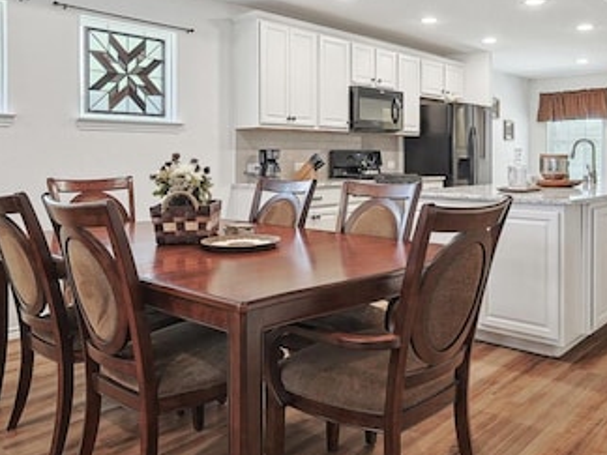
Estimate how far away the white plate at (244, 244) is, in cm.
223.2
